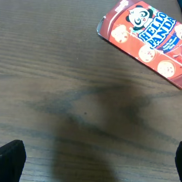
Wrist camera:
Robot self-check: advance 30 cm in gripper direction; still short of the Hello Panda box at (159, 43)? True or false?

False.

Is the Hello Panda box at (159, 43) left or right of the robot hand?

right

